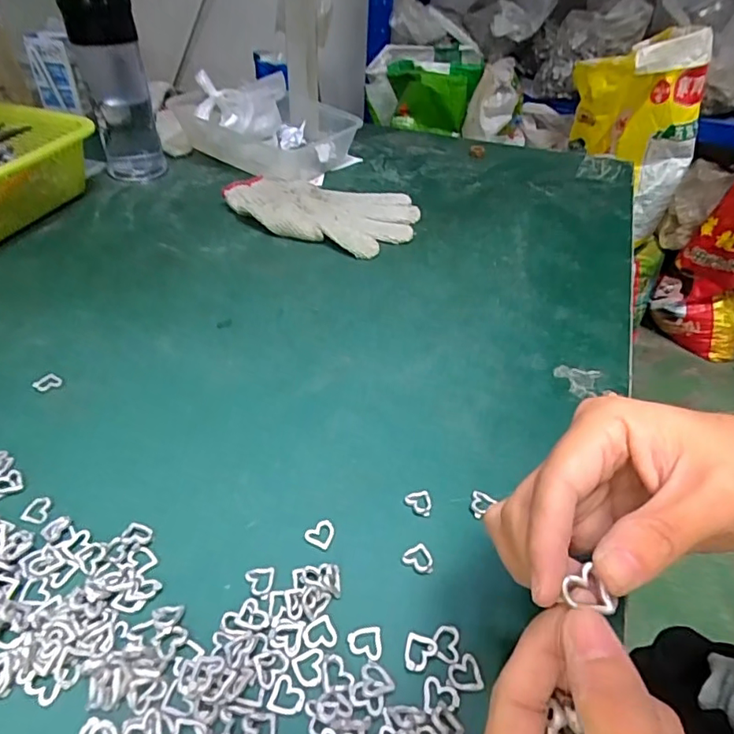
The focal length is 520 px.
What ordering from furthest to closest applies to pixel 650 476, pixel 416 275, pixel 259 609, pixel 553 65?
pixel 553 65, pixel 416 275, pixel 259 609, pixel 650 476

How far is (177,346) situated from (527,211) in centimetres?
41.4

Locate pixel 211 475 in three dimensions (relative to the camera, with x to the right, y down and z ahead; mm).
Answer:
(-94, 65, 314)

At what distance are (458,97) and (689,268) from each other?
0.822 meters

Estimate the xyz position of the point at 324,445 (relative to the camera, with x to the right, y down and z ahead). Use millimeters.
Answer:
(-27, 50, 334)

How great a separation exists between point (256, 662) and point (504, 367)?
0.255 meters

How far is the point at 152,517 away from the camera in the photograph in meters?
0.288

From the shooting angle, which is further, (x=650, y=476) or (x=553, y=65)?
(x=553, y=65)

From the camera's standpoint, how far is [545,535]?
16.3cm

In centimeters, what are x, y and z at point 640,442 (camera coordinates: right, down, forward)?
(9.7, 2.7, 18.5)

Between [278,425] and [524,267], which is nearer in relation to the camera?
[278,425]

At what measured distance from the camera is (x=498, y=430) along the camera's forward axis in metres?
0.344

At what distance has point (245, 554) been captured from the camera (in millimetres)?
275

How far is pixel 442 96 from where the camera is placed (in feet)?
4.710

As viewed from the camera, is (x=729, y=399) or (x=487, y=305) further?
(x=729, y=399)

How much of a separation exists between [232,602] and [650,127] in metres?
1.578

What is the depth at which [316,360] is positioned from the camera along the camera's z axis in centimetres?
39.3

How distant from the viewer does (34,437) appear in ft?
1.072

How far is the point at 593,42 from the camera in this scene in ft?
5.117

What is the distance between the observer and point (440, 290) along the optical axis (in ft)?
1.541

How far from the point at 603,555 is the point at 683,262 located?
5.329 feet

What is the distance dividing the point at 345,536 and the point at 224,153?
55.8 centimetres

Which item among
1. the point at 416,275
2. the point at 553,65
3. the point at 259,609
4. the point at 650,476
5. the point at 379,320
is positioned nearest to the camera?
the point at 650,476
